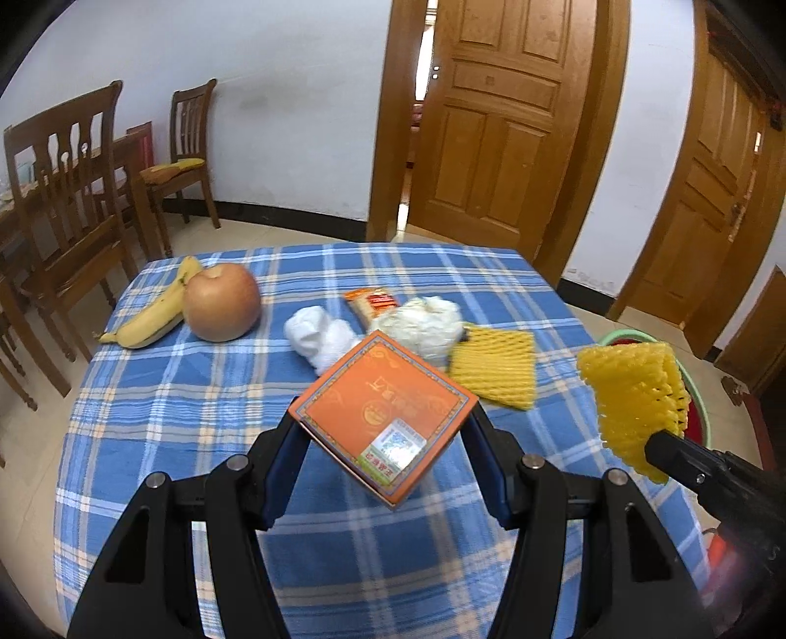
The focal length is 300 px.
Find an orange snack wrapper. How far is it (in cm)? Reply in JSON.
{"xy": [374, 303], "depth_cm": 27.4}
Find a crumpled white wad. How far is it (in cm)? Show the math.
Pixel: (423, 320)
Edges: (395, 307), (458, 342)
Span in pixels = √((458 - 395)² + (342 - 307)²) = 72 px
True span ≈ 4.3 cm
Distance from the camera = focal length × true span / span in pixels = 300 × 4.3 / 72 = 17.9 cm
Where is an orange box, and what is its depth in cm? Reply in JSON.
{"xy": [383, 413], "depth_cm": 8.6}
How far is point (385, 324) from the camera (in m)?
0.18
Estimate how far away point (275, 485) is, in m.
0.07
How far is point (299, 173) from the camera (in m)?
1.35
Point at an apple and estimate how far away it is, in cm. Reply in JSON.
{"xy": [221, 307], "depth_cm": 21.2}
